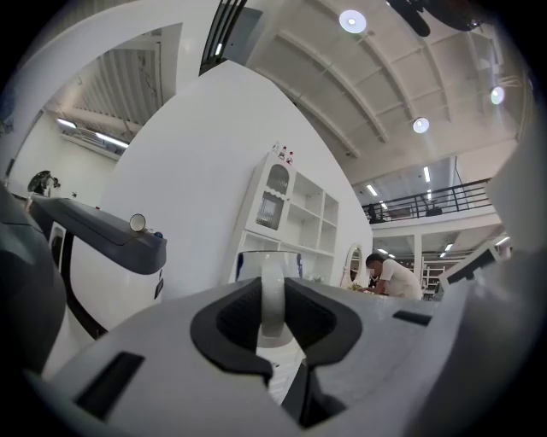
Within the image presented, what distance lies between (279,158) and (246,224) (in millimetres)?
621

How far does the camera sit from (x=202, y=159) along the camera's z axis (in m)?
0.947

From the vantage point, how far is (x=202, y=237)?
0.876m

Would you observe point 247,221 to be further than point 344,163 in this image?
No

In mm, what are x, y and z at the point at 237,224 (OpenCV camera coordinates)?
(-277, 65, 975)

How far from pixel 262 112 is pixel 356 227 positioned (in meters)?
2.386

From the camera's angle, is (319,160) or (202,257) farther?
(319,160)

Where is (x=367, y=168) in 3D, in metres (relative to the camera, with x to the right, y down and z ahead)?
(4.818, -2.446, 5.463)

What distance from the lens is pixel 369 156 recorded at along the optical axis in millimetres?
5552

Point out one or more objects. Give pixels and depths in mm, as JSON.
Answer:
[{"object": "handle", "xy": [271, 300], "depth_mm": 92}]

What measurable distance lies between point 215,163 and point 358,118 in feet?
21.715

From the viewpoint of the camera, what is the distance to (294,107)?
1.764 meters

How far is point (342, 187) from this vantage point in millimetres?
2048

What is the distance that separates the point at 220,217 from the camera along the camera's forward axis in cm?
97.1

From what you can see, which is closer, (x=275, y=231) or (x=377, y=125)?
(x=275, y=231)

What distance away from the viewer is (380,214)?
15.205ft

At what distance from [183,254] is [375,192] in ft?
26.094

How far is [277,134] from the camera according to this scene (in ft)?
4.695
